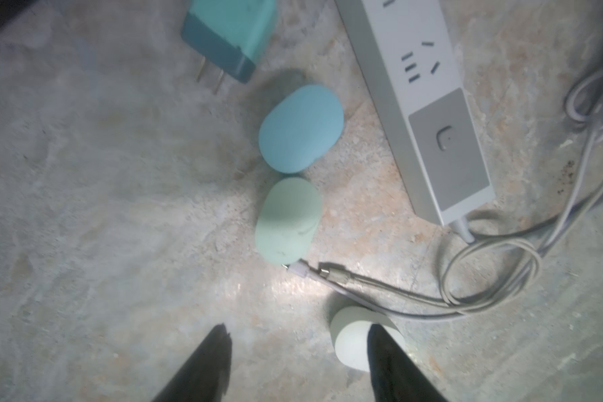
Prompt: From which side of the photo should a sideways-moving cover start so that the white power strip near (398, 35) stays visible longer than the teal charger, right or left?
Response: Left

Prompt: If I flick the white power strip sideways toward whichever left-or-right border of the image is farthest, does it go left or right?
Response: Left

